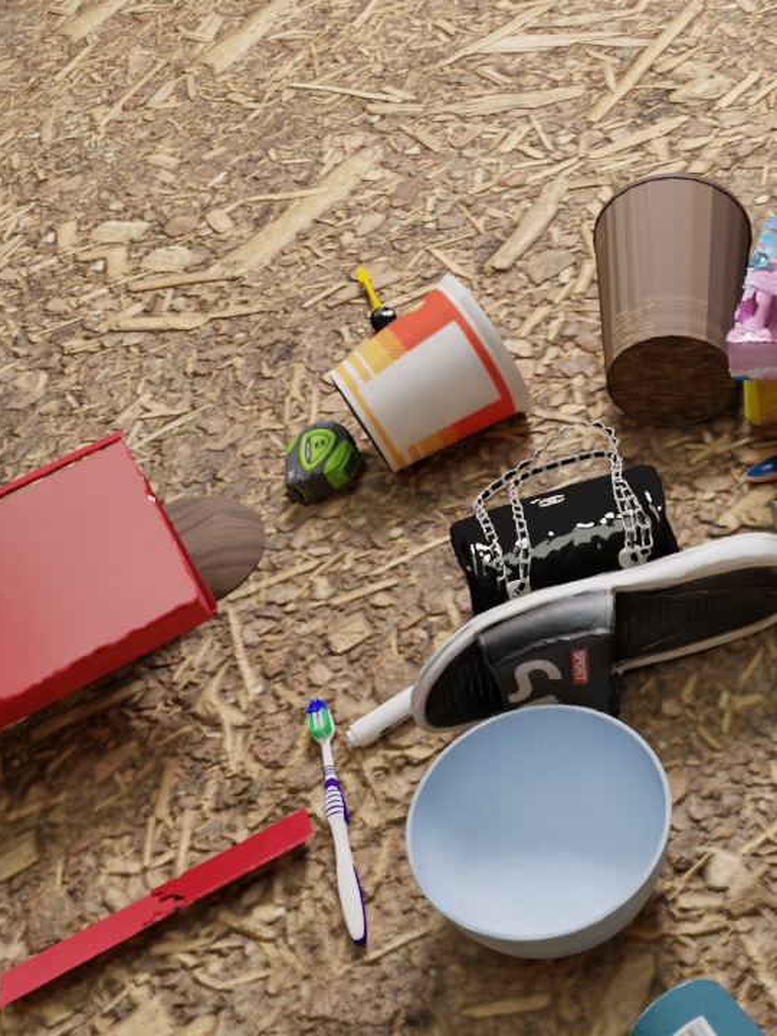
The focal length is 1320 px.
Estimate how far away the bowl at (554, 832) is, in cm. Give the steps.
Edges: (405, 832), (670, 832)
Physical span across the line of sight ≈ 15.1 cm
Span in the image = 670 − 405 = 265 px
Distance = focal length × physical span / span in the image = 1320 × 15.1 / 265 = 75.2 cm
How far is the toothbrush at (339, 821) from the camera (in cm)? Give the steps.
Edges: (314, 697), (360, 945)
Physical span across the line of sight ≈ 15.9 cm
Span in the image = √((360 − 314)² + (945 − 697)²) = 252 px
Distance = focal length × physical span / span in the image = 1320 × 15.9 / 252 = 83.3 cm
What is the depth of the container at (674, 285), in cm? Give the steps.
Edges: (672, 173), (672, 425)
Physical span across the line of sight ≈ 20.0 cm
Span in the image = 425 − 173 = 252 px
Distance = focal length × physical span / span in the image = 1320 × 20.0 / 252 = 104.8 cm
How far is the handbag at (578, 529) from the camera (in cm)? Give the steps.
Edges: (450, 543), (661, 479)
Physical span across the line of sight ≈ 14.8 cm
Span in the image = √((661 − 450)² + (543 − 479)²) = 220 px
Distance = focal length × physical span / span in the image = 1320 × 14.8 / 220 = 88.8 cm
